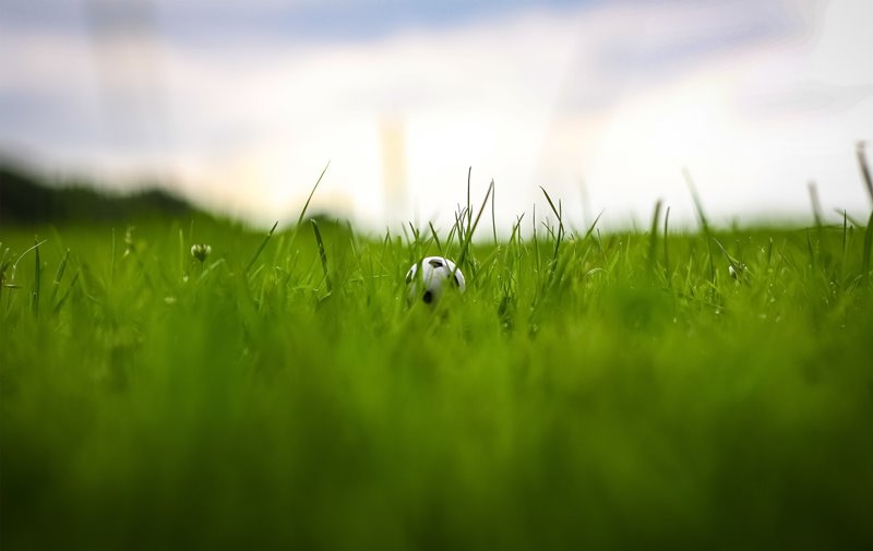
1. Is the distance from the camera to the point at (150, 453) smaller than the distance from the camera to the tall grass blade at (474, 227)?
yes
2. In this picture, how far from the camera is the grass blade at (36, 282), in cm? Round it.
62 centimetres
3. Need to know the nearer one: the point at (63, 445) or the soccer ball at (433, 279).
the point at (63, 445)
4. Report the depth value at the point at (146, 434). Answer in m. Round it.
0.41 metres
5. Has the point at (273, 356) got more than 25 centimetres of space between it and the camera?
yes
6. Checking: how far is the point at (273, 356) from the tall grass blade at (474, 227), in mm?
223 millimetres
